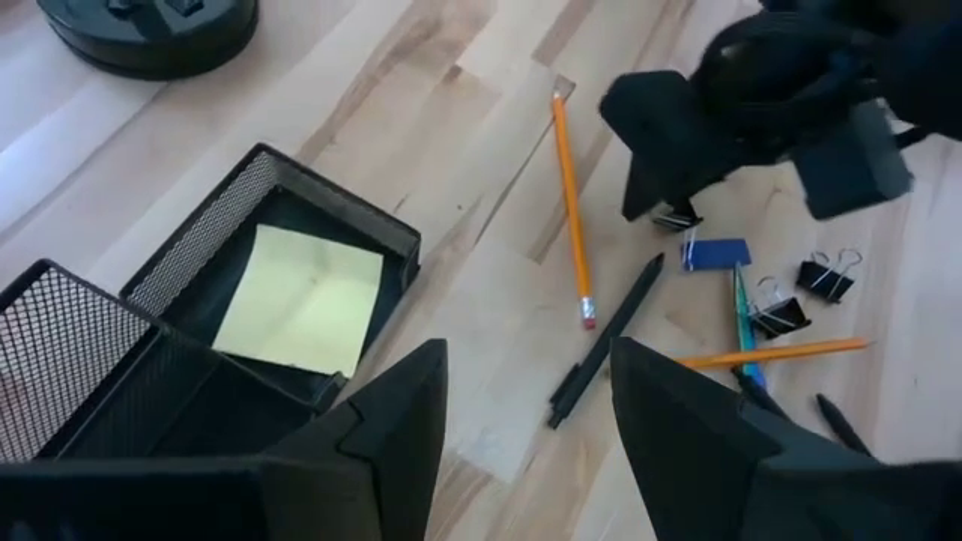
Q: If this photo were rotated 180 degrees, would the black binder clip at pixel (x=822, y=280) end up to the right or left of the orange pencil at pixel (x=586, y=299)?
[A] left
[B] right
A: [A]
Q: If the black binder clip at pixel (x=822, y=280) were moved to the other side of the orange pencil at pixel (x=586, y=299), which way would it travel in the picture, left or right?
[A] right
[B] left
A: [B]
